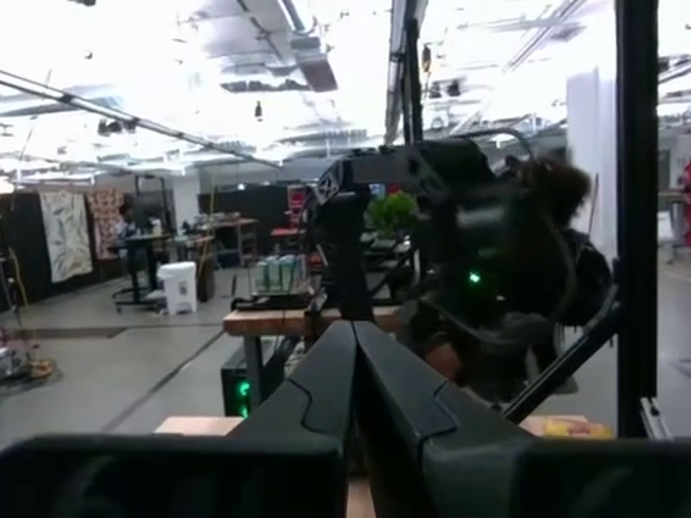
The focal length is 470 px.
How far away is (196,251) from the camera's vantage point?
20.112 feet

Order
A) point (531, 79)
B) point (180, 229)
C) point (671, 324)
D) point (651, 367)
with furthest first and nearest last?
point (180, 229)
point (531, 79)
point (671, 324)
point (651, 367)

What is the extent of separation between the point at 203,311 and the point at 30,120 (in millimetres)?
2991

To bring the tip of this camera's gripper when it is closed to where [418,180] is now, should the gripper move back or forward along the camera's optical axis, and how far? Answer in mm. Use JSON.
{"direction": "forward", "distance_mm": 377}

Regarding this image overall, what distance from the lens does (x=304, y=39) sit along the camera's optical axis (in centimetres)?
454.0

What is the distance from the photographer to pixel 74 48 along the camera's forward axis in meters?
4.363

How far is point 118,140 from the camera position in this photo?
565.3cm

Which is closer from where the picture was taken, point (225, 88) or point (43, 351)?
point (43, 351)

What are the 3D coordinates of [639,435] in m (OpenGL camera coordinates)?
(0.400, -0.241, -0.656)

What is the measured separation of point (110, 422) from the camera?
9.388 feet

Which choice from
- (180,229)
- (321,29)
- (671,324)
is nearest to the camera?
(671,324)

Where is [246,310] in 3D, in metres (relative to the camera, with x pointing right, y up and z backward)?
(-0.407, -0.210, -1.896)

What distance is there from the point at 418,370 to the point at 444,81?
18.892ft

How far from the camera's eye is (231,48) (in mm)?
4898

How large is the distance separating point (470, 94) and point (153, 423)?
464.7cm

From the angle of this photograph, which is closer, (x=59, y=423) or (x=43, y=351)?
(x=59, y=423)

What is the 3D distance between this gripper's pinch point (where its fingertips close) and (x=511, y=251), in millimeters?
351

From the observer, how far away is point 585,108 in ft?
15.476

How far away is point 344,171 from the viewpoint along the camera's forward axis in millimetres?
635

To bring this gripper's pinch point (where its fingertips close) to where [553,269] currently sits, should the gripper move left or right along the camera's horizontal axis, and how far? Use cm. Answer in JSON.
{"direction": "right", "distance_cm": 18.6}

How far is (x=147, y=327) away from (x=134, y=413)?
7.596 ft

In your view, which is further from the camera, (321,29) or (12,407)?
(321,29)

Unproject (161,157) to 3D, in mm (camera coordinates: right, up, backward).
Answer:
(-2331, 1288, -5769)

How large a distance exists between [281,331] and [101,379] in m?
2.628

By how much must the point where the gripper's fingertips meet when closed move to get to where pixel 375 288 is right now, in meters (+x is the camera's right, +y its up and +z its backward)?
(0.108, -0.094, -1.708)

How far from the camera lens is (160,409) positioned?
9.921ft

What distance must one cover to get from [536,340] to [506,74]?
17.944 ft
